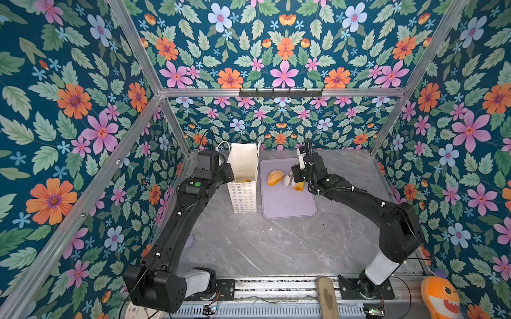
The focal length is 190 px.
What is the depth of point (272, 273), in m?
0.81
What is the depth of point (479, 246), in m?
0.65
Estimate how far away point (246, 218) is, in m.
0.95
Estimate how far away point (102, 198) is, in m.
0.67
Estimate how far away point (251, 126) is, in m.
1.14
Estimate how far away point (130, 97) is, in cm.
78.4
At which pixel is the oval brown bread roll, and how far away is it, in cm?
(274, 176), 104.1 cm
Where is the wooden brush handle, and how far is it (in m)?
(328, 306), 0.691 m
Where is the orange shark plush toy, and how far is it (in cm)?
(441, 297), 66.8 cm
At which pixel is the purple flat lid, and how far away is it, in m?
(190, 241), 0.860 m
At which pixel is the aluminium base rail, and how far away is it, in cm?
(276, 298), 74.3 cm
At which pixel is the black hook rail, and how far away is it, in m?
(256, 93), 0.937 m
